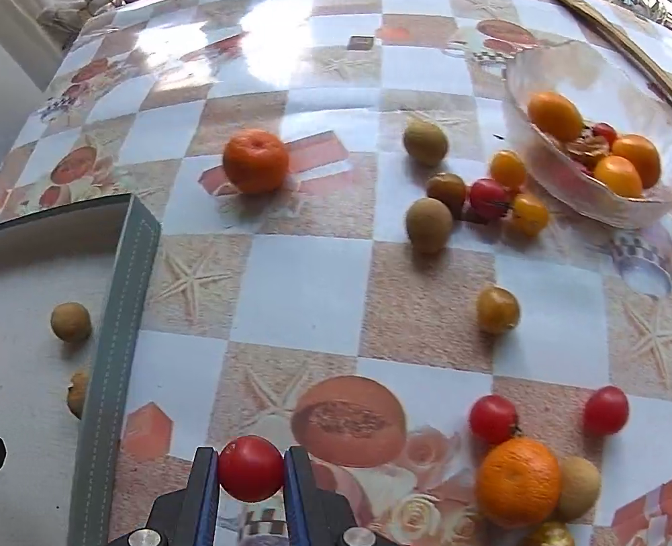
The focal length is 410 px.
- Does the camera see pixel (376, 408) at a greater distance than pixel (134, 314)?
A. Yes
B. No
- B
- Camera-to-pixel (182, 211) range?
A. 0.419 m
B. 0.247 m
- B
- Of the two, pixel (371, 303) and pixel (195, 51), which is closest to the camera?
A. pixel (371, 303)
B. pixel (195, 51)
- A
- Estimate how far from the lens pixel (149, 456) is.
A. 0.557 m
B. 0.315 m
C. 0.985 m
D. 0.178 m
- D
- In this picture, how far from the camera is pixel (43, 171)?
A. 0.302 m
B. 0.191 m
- A
